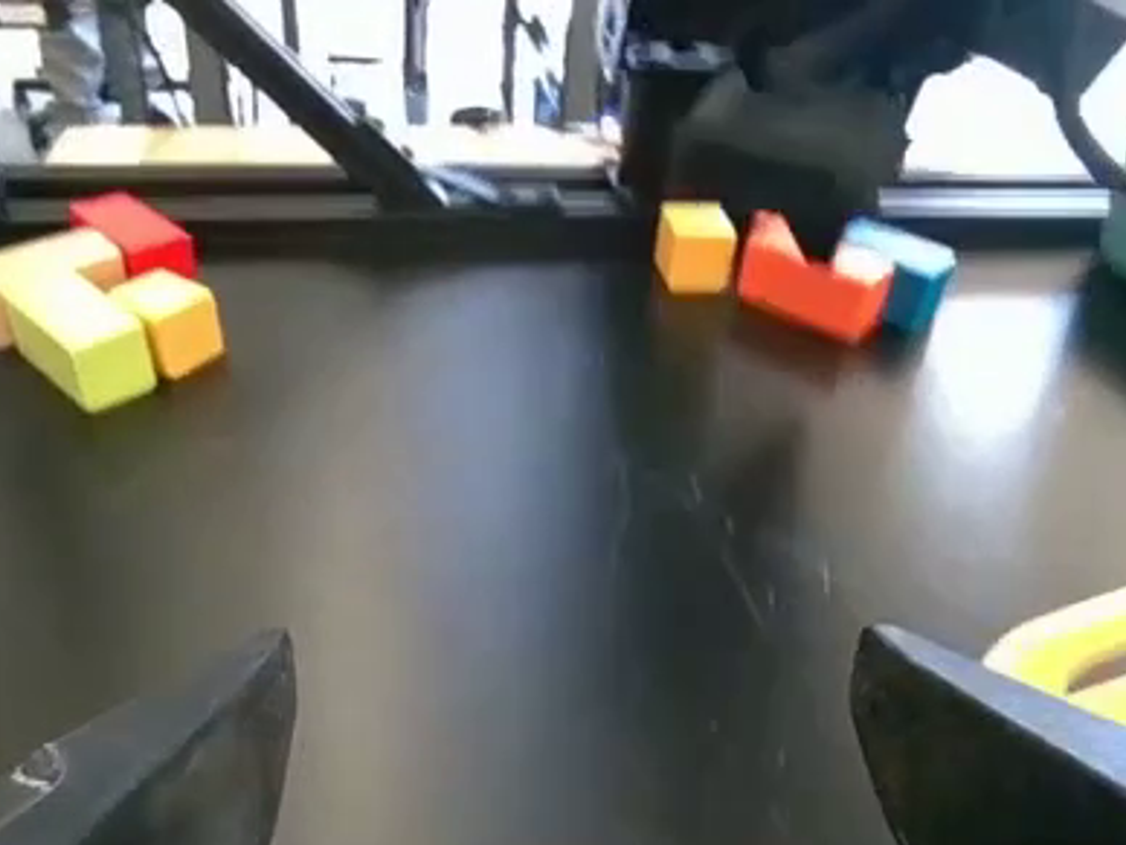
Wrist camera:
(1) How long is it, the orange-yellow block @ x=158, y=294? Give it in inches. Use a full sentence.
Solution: The object referred to as the orange-yellow block @ x=158, y=294 is roughly 2 inches long.
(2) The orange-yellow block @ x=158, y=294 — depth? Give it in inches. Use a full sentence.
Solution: The distance from the camera to the orange-yellow block @ x=158, y=294 is 15 inches.
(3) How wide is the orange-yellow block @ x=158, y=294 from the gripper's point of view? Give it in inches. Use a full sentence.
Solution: A grasp on the orange-yellow block @ x=158, y=294 requires a jaw opening of about 1 inch.
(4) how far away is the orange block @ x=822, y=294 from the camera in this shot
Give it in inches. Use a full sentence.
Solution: The distance from the camera to the orange block @ x=822, y=294 is 17 inches.
